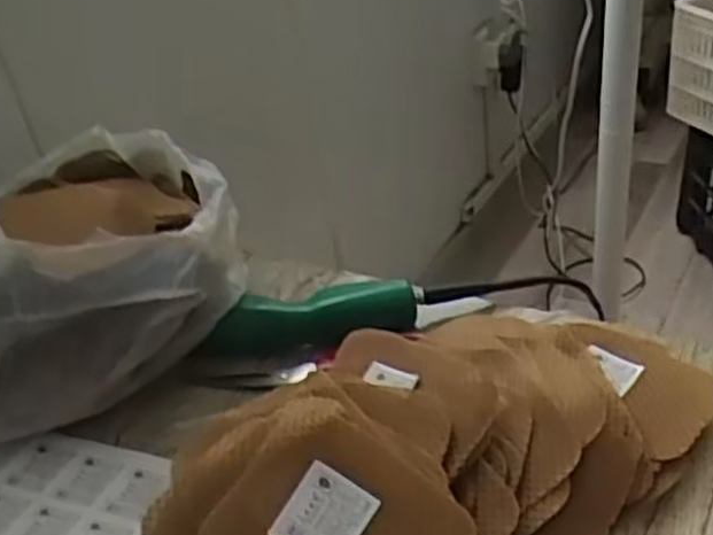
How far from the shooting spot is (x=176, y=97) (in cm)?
165.6

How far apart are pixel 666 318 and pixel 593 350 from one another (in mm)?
993

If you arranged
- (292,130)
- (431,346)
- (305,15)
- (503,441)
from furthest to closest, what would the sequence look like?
(292,130) → (305,15) → (431,346) → (503,441)

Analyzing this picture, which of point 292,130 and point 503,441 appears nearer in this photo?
point 503,441

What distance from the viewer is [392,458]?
1.409 ft

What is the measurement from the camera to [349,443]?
16.97 inches

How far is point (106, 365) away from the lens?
0.612 meters

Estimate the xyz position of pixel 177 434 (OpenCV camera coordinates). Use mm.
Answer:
(-125, 119, 608)

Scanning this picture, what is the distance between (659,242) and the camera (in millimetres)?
1734

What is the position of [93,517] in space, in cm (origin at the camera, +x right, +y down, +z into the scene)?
(-16.7, 16.1, 55.4)

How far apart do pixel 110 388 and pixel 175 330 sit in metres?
0.059

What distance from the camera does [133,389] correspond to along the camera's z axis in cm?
62.2

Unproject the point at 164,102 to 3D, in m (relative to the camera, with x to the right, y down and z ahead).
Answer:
(-0.349, -0.298, 1.691)

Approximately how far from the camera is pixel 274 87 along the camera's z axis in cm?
159.9

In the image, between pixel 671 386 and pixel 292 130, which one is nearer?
pixel 671 386

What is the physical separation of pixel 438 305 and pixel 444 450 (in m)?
0.227

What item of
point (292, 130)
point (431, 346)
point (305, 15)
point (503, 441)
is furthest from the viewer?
point (292, 130)

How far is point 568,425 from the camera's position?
479 millimetres

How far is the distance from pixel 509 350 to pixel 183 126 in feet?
4.312

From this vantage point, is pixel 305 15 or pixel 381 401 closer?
pixel 381 401

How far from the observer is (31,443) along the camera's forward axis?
0.620m

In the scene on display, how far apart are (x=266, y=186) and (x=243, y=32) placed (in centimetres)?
45.3

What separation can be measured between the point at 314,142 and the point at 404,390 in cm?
127.3
